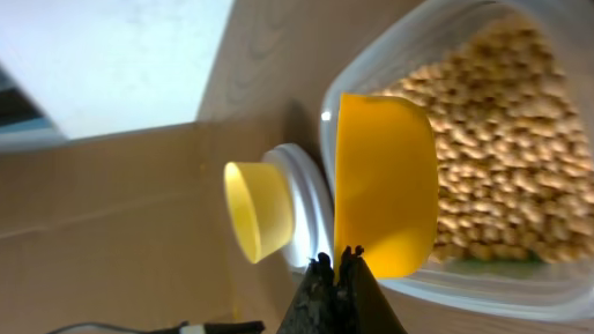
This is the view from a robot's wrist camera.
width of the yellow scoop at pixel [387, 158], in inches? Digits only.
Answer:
1.2
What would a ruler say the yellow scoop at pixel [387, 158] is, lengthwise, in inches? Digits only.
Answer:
2.2
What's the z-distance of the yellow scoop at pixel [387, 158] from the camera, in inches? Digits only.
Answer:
4.3
